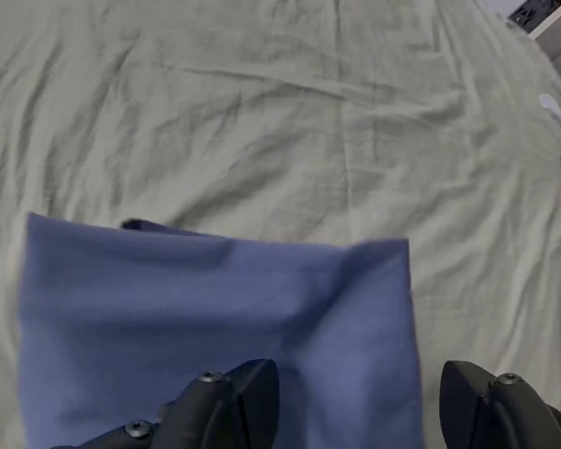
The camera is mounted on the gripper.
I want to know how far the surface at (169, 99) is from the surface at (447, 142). 27.4 cm
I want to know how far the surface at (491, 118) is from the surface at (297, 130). 30.3 cm
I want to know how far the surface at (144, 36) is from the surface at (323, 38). 18.4 cm
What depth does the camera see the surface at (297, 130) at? 22.1 cm
